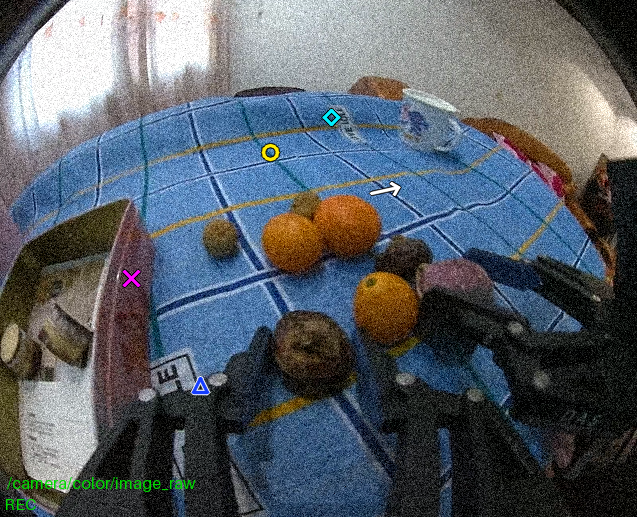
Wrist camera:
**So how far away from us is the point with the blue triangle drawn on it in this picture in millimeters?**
70 millimeters

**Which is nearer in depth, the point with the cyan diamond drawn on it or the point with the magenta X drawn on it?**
The point with the magenta X drawn on it

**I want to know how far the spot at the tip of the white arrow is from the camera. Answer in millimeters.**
237 millimeters

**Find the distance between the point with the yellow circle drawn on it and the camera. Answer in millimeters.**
272 millimeters

